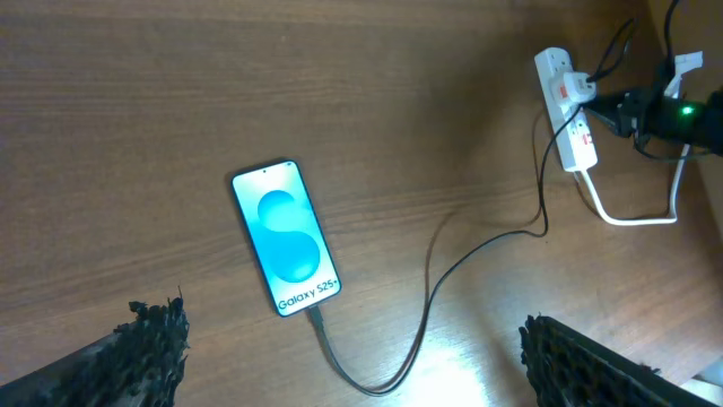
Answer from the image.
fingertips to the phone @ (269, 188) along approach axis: 29.4 cm
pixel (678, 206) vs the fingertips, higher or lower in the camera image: higher
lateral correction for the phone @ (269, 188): left
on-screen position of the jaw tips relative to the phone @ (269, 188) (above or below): below
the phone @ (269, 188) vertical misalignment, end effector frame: down 8.7 cm
